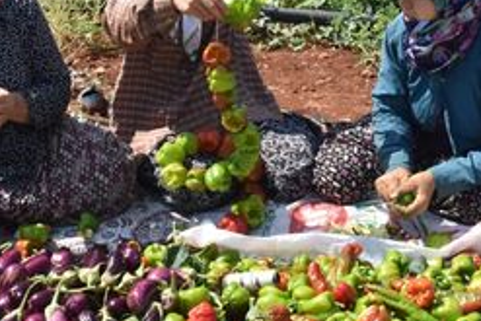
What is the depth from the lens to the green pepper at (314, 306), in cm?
315.6
